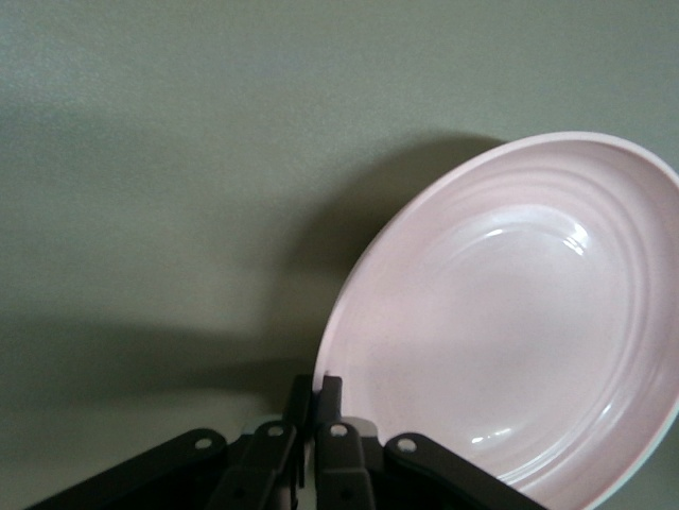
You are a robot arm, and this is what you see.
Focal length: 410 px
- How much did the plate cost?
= The photo can't show what the plate cost.
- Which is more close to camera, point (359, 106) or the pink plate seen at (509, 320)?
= point (359, 106)
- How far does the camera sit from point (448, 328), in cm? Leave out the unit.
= 20.8
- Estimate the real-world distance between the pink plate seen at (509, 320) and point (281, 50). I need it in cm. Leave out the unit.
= 16.5
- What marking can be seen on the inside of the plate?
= Faint circular rings
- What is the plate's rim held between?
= The black gripper's jaws
